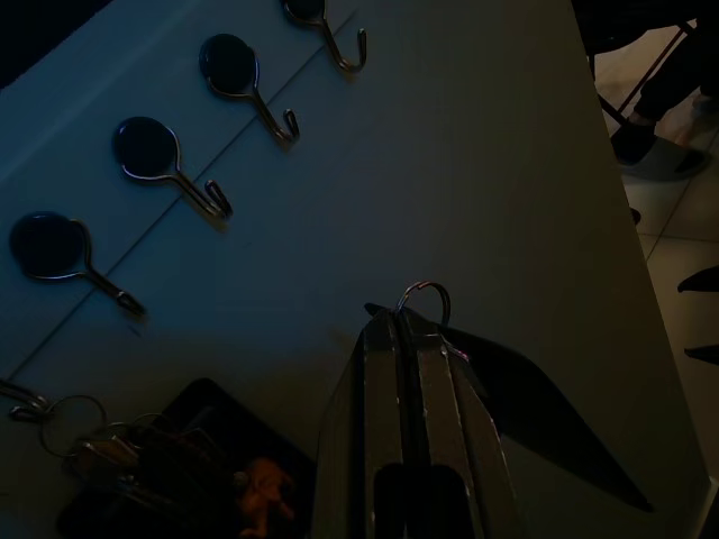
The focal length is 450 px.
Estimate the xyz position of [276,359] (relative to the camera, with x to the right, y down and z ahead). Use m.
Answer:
(-0.035, 0.038, 0.187)

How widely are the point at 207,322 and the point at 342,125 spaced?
9.5 centimetres

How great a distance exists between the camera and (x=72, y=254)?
0.448 ft

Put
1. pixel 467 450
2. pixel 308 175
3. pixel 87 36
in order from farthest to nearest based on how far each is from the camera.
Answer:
1. pixel 308 175
2. pixel 87 36
3. pixel 467 450

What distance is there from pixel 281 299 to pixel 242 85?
82mm

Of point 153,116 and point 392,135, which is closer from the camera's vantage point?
point 153,116

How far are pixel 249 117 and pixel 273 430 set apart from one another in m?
0.123

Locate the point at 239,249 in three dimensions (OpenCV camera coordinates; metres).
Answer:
(-0.045, -0.007, 0.170)

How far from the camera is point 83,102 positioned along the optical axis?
5.27 inches

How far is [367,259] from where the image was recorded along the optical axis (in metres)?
0.205

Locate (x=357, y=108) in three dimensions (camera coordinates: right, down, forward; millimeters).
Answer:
(-1, -67, 187)

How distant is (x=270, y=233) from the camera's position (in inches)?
6.92

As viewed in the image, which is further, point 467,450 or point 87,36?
point 87,36

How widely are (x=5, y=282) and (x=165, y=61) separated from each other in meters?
0.084

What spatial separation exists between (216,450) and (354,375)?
0.103 meters

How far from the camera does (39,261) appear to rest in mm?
132

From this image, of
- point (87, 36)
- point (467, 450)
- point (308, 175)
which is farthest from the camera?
point (308, 175)

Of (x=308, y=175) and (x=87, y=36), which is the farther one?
(x=308, y=175)

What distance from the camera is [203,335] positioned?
0.547 feet

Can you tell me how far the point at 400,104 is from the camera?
7.84 inches

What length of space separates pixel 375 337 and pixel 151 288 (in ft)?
0.312

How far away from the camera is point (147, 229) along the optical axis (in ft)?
0.489

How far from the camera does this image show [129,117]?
0.462ft
